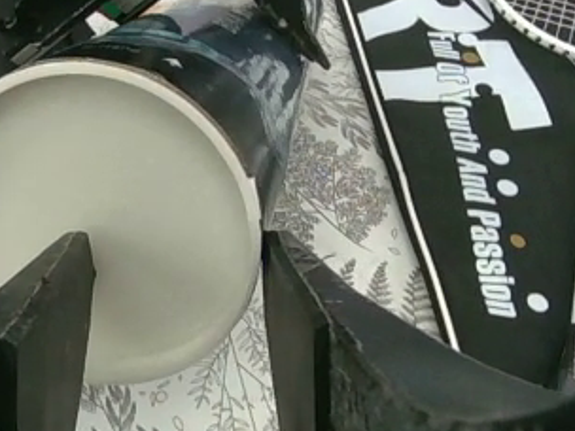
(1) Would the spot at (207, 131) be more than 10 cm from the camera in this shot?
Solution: yes
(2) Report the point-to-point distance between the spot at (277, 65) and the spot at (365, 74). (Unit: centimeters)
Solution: 30.6
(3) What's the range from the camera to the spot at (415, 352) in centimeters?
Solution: 9.1
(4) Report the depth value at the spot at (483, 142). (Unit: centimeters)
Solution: 47.8
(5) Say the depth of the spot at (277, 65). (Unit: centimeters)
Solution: 20.9
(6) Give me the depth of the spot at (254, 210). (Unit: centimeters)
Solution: 13.3
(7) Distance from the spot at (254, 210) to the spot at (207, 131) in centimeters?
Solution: 1.7
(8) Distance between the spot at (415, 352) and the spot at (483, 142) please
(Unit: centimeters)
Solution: 40.6
